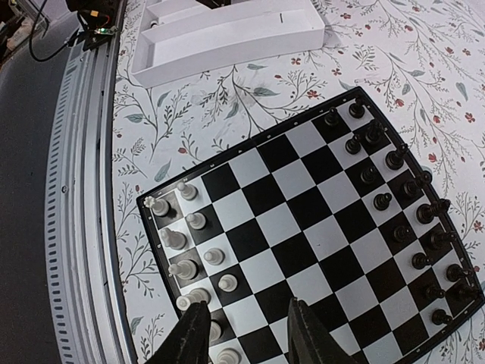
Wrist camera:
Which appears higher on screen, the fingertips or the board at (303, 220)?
the board at (303, 220)

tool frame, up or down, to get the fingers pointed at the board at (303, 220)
down

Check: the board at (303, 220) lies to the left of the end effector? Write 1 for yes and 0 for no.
0

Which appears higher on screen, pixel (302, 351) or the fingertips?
the fingertips

